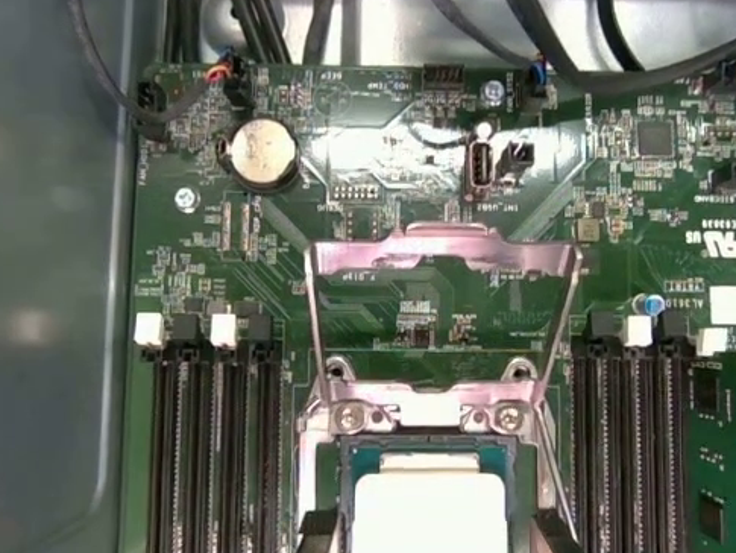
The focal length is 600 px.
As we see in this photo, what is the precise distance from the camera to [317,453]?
17.7cm

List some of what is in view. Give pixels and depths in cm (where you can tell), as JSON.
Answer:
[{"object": "cpu cover", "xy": [442, 252]}, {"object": "coin battery", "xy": [263, 151], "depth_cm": 18.3}]

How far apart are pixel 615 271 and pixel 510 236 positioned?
34 millimetres

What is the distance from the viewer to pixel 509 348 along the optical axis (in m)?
0.180

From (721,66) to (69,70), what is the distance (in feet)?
0.606

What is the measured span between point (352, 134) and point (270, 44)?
46mm

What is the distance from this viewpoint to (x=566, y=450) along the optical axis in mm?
175

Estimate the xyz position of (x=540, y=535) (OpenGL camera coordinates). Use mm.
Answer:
(38, -57, -129)

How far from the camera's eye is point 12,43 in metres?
0.133

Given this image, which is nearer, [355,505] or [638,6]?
[355,505]

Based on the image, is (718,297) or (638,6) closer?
(718,297)

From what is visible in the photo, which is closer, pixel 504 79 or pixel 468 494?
pixel 468 494

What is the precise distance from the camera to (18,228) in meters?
0.135

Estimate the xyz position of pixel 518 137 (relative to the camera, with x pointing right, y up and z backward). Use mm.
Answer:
(47, 44, -188)

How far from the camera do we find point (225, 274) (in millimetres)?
186

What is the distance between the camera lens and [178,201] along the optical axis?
0.615ft

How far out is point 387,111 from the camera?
0.622ft
